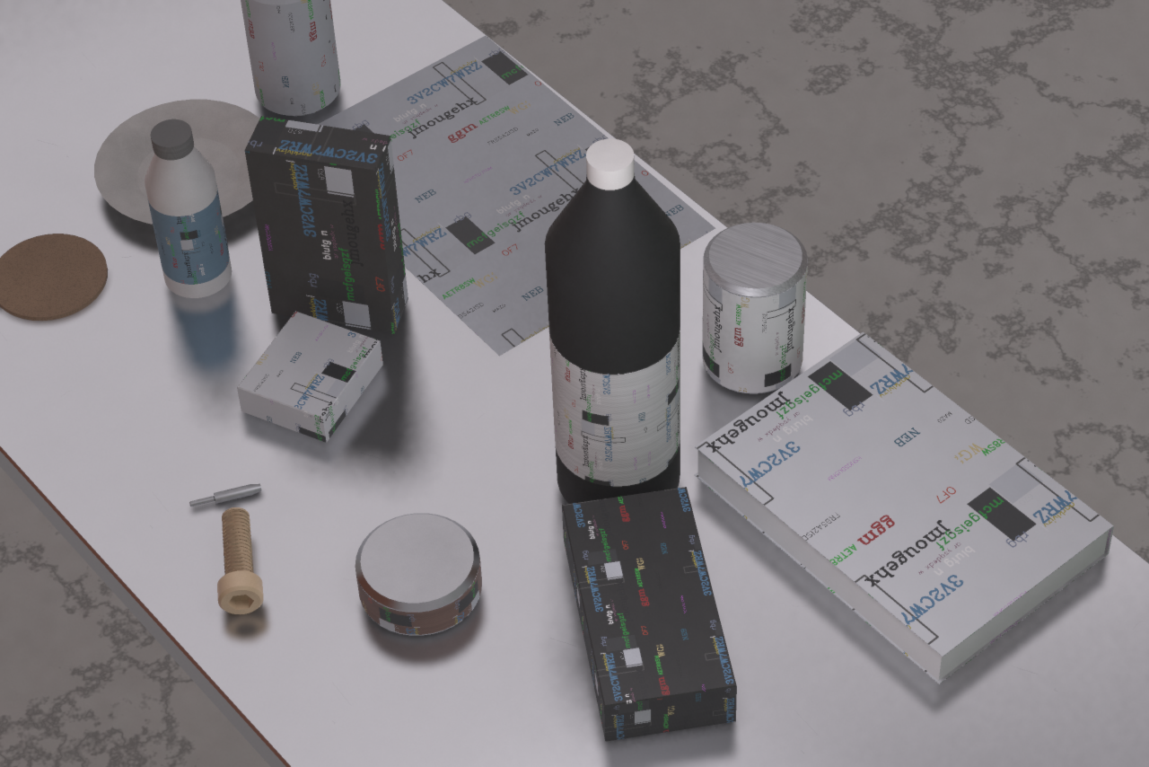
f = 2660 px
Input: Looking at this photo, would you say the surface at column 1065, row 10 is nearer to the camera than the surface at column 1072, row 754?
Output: nope
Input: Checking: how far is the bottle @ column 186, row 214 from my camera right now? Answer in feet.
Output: 6 feet
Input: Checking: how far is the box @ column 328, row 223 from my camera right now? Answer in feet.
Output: 6 feet
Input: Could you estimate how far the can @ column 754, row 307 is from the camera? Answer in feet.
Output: 6 feet
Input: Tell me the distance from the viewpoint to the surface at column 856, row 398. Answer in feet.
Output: 6 feet
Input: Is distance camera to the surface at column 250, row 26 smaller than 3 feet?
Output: nope
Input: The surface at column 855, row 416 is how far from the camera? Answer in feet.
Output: 6 feet
